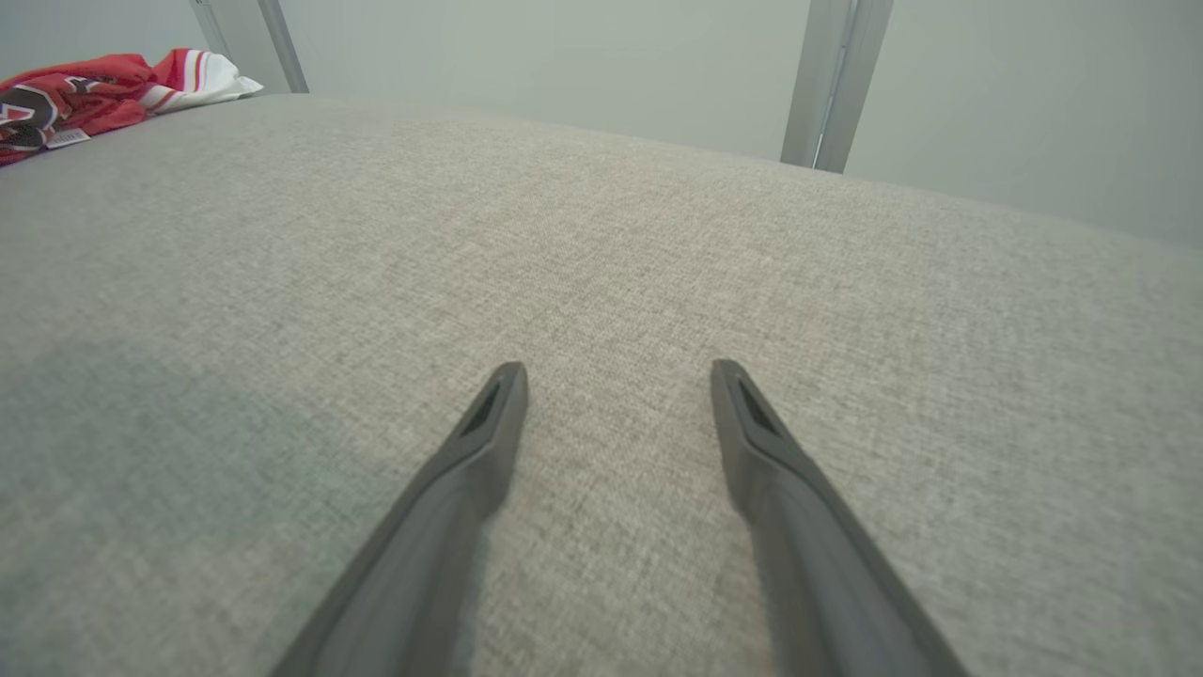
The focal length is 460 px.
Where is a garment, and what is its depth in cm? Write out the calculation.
Location: (98, 95)
Opposite edges: (110, 54), (130, 124)
Apparent size = sqrt((130 - 110)^2 + (124 - 54)^2) = 73 px
Actual size: about 5.1 cm
Depth = focal length * actual size / apparent size = 460 * 5.1 / 73 = 32.1 cm
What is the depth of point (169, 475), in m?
0.094
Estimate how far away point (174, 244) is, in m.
0.174
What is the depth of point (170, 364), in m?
0.121
